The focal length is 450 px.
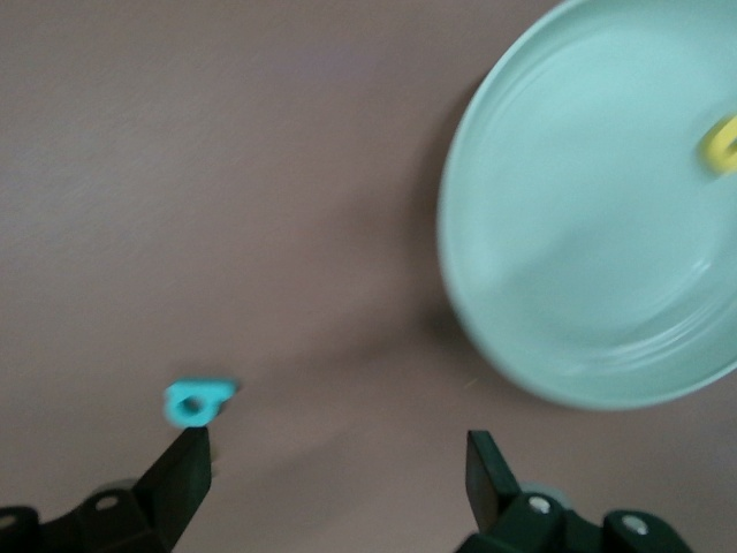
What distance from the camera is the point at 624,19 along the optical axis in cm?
19.9

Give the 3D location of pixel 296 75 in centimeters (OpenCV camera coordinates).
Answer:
(-3.4, -9.2, 20.2)

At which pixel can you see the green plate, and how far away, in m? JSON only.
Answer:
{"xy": [552, 287], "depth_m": 0.231}

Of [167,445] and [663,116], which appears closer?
[663,116]

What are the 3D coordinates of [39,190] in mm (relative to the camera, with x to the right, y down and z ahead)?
(-154, -41, 205)

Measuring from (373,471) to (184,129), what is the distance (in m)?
0.205

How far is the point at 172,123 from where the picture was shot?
0.203 m

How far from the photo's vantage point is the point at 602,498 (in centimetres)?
27.1

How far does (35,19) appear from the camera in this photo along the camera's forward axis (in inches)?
7.44

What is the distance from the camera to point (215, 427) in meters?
0.240

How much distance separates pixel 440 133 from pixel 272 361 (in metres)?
0.143

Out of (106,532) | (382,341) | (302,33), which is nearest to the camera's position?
(106,532)

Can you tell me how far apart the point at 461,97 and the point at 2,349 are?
0.257 meters

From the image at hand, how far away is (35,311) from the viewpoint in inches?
8.57

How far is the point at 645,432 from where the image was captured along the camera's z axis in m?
0.263

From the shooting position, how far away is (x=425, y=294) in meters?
0.232

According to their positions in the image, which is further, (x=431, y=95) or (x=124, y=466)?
(x=124, y=466)

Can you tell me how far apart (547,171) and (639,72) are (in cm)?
6.2
